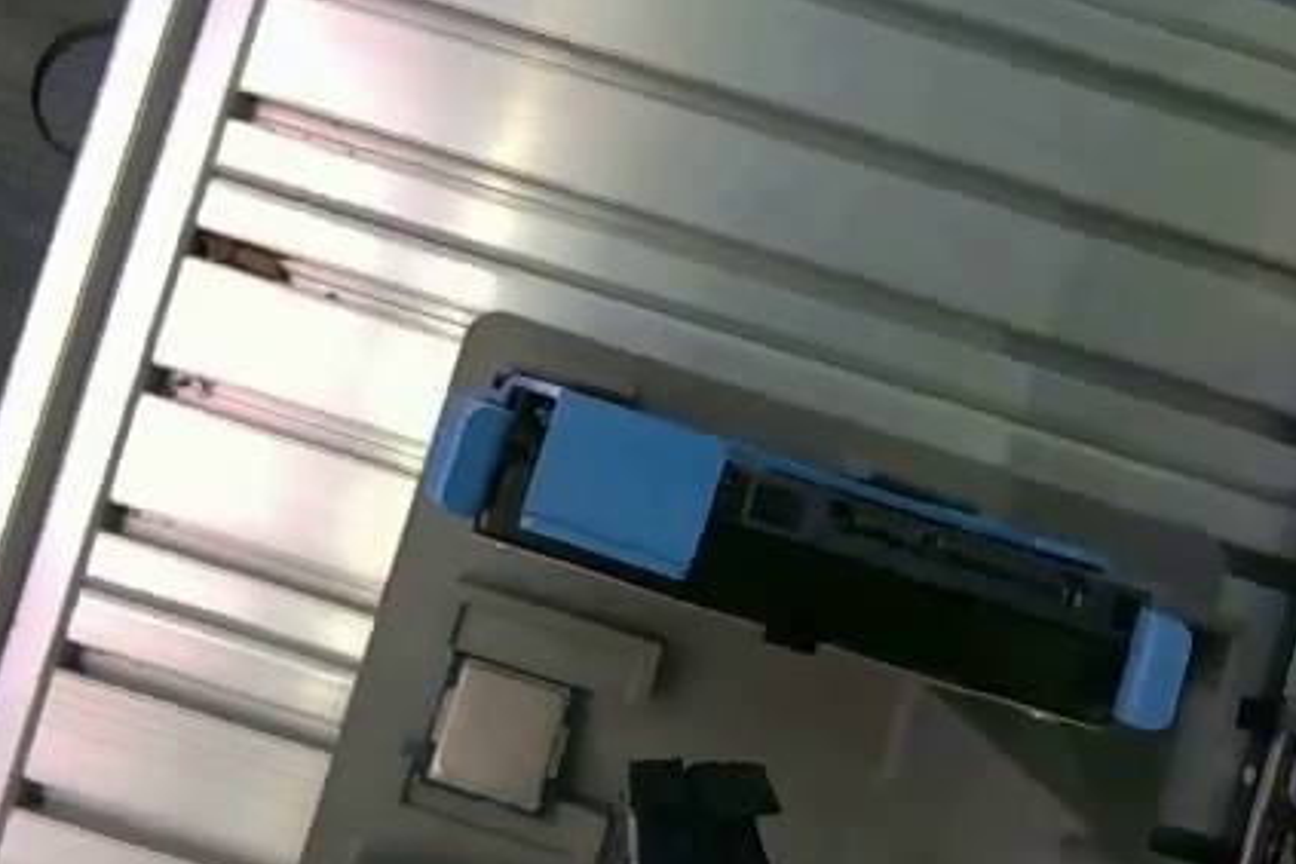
1. Which horizontal direction in the camera image points from the disk toward the chip at pixel <491, 733>: left or right?
1) left
2) right
1
2. Lowering the maximum range of a depth filter until one of the chip at pixel <491, 733> or the disk is dropped, which goes first?
1) the disk
2) the chip
2
3. Should the photographer's focus distance for the disk be set farther or nearer compared with that for the chip at pixel <491, 733>?
1) nearer
2) farther
1
4. With a gradient filter shading the upper part of the frame, which of the chip at pixel <491, 733> or the disk receives heavier shading?
1) the disk
2) the chip
1
